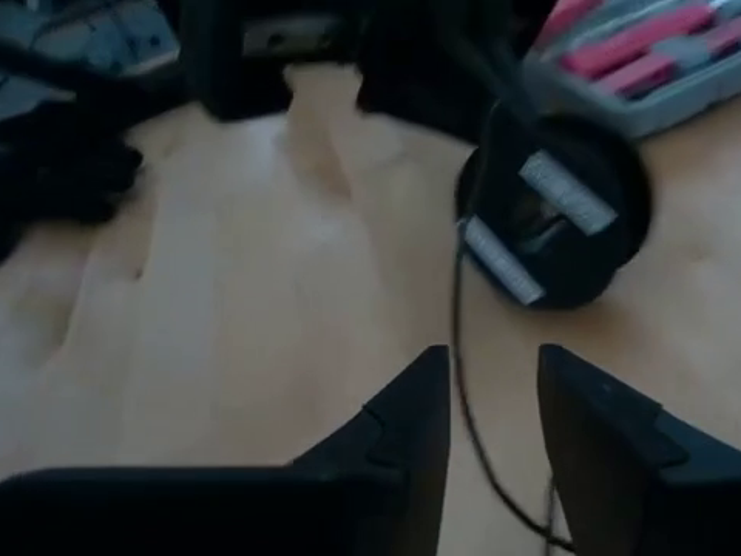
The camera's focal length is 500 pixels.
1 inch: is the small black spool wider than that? yep
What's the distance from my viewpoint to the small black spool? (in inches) It's about 6.9 inches away.
